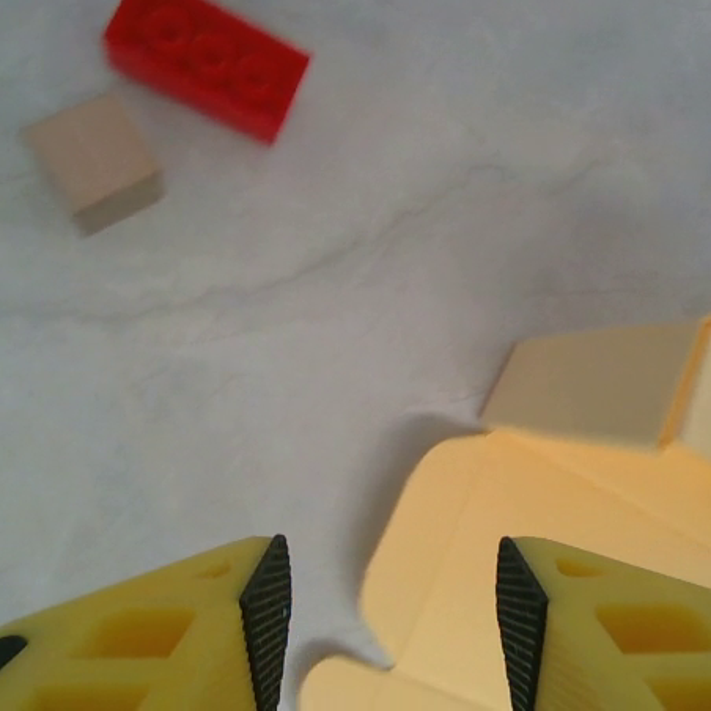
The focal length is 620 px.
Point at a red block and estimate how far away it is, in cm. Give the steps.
Position in the image: (173, 41)
Edges: (182, 99), (227, 13)
Size in the image = √((227 − 182)² + (99 − 13)²) = 97 px
Actual size ≈ 3.4 cm
Depth = focal length × actual size ÷ size in the image = 620 × 3.4 ÷ 97 = 21.7 cm
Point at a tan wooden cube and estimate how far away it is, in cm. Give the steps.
Position in the image: (93, 153)
Edges: (66, 109), (129, 212)
Size in the image = √((129 − 66)² + (212 − 109)²) = 121 px
Actual size ≈ 3.7 cm
Depth = focal length × actual size ÷ size in the image = 620 × 3.7 ÷ 121 = 19.0 cm
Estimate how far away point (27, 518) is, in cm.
20.2
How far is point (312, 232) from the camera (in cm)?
24.3
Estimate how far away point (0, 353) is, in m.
0.203
